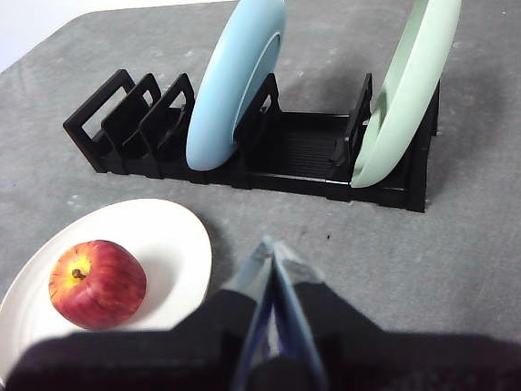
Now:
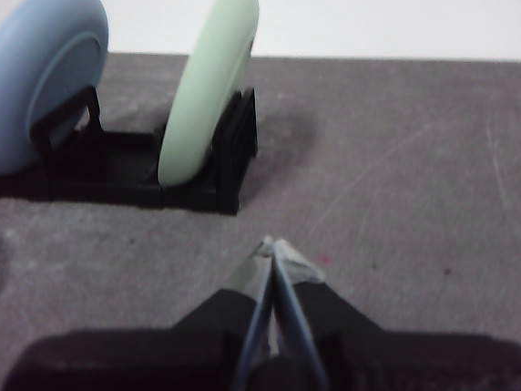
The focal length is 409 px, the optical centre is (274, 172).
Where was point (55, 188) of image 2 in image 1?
[253, 179]
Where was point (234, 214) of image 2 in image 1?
[422, 212]
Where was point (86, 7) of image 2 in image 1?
[274, 14]
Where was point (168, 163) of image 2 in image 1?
[367, 179]
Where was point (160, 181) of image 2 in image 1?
[353, 187]
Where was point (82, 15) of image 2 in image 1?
[271, 25]
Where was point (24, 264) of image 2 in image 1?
[244, 256]
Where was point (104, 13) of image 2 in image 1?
[283, 6]
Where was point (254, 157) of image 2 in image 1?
[435, 136]
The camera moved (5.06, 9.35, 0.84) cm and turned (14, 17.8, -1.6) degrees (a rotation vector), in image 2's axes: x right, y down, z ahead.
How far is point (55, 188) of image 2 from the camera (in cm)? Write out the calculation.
Match in image 1: (253, 179)
Lens distortion: small
With the camera's turn undone = (253, 179) rotated by (-14, -17.8, 1.6) degrees = (113, 284)
Shift in y = 284 - 188 = 96 px
Pixels from centre = 284 - 172 = 112 px
Depth = (focal length × move down - pixels from centre × move ahead) / shift = (409 × 9.35 - 112 × 0.84) / 96 = (3824.15 - 94.08) / 96 = 3730.07 / 96 = 38.9 cm
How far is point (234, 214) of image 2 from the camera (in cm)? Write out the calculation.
Match in image 1: (422, 212)
Lens distortion: small
With the camera's turn undone = (422, 212) rotated by (-14, -17.8, 1.6) degrees = (290, 315)
Shift in y = 315 - 214 = 101 px
Pixels from centre = 315 - 172 = 143 px
Depth = (focal length × move down - pixels from centre × move ahead) / shift = (409 × 9.35 - 143 × 0.84) / 101 = (3824.15 - 120.12) / 101 = 3704.03 / 101 = 36.7 cm
